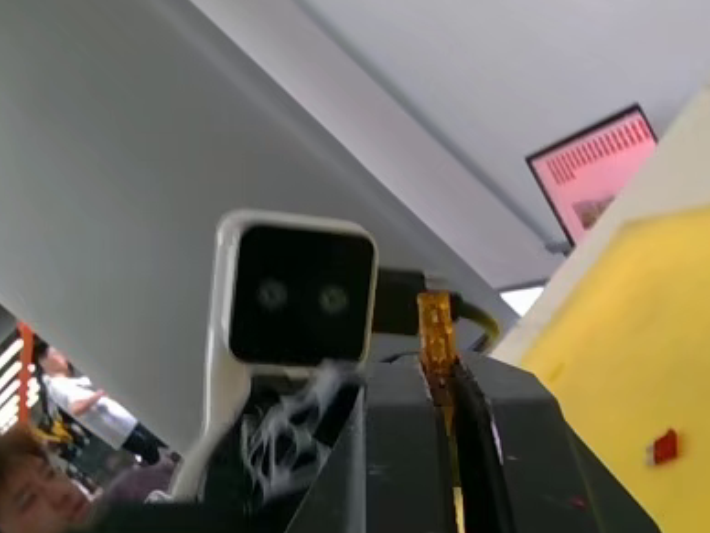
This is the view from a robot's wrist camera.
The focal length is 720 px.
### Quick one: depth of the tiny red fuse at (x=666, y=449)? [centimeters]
Approximately 36.2 centimeters

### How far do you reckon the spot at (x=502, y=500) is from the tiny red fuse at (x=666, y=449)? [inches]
Approximately 13.4 inches

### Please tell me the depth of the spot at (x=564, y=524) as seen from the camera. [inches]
Approximately 2.4 inches

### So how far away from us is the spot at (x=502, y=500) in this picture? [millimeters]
Approximately 65 millimeters

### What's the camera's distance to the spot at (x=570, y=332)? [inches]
Approximately 23.5 inches

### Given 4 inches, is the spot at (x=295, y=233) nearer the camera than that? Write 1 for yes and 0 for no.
0

